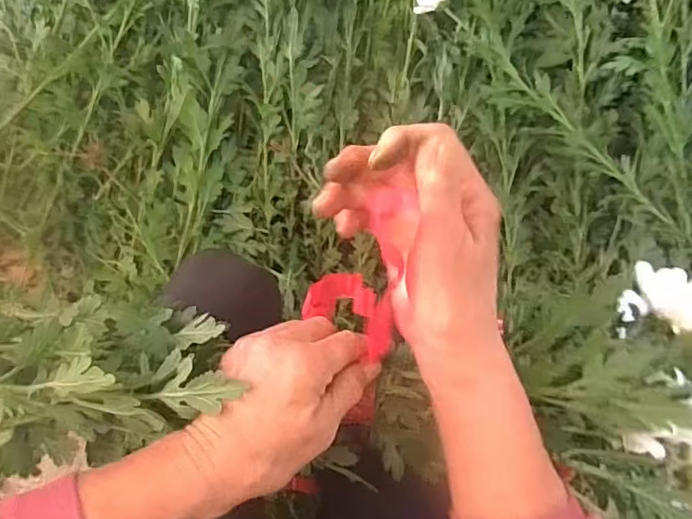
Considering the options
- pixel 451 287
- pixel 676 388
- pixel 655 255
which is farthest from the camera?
pixel 655 255

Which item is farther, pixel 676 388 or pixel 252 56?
pixel 252 56

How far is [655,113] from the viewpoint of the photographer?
26.88 inches

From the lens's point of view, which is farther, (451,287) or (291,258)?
(291,258)

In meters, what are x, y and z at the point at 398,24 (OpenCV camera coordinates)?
(0.063, -0.308, 0.711)

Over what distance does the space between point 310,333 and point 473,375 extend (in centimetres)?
9.6

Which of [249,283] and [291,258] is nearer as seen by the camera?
[249,283]

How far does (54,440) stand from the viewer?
352mm

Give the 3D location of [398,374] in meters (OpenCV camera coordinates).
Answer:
(0.030, 0.071, 0.359)

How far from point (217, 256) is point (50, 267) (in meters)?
0.487

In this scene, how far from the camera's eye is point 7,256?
0.820m

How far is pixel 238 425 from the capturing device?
0.991 feet

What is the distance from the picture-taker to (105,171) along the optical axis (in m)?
0.712

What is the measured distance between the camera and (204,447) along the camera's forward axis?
30.1cm

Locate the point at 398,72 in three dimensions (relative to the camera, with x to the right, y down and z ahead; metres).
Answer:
(0.064, -0.247, 0.720)

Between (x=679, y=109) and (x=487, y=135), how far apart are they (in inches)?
8.37

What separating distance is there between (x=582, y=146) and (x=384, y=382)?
473 mm

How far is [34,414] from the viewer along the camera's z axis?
0.328 metres

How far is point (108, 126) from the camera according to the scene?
740 millimetres

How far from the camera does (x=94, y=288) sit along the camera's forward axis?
2.459 ft

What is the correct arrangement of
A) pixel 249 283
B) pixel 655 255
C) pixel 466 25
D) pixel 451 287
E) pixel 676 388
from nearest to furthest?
pixel 451 287
pixel 676 388
pixel 249 283
pixel 466 25
pixel 655 255

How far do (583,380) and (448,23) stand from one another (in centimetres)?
49.0

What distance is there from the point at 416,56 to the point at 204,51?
0.275 meters
